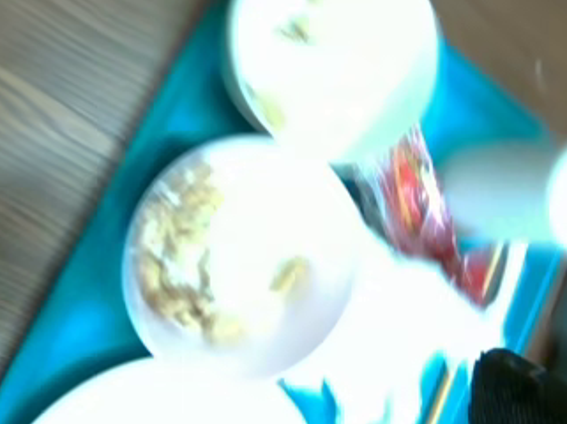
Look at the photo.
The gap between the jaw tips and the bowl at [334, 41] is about 264mm.
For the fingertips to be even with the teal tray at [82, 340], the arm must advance 151mm.
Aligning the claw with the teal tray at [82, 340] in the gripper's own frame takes 65mm left and 133mm down.
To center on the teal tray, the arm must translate left.
